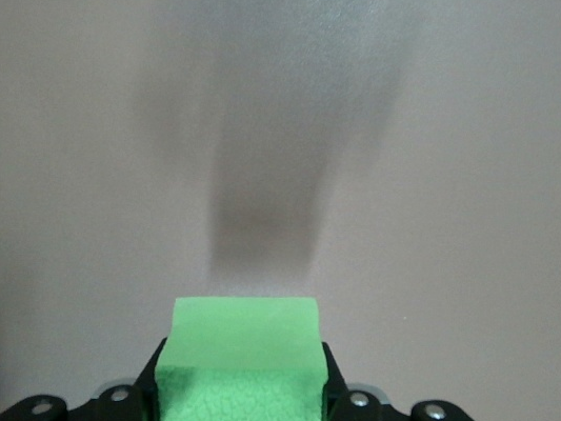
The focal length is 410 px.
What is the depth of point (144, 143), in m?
0.24
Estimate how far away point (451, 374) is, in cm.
27.8
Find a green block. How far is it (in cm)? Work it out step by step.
Position in the image: (241, 368)
Opposite edges: (157, 383), (324, 383)
Size in the image = 324 − 157 = 167 px
True size ≈ 5.1 cm
Depth = focal length × true size ÷ size in the image = 410 × 5.1 ÷ 167 = 12.5 cm
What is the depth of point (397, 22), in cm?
22.9
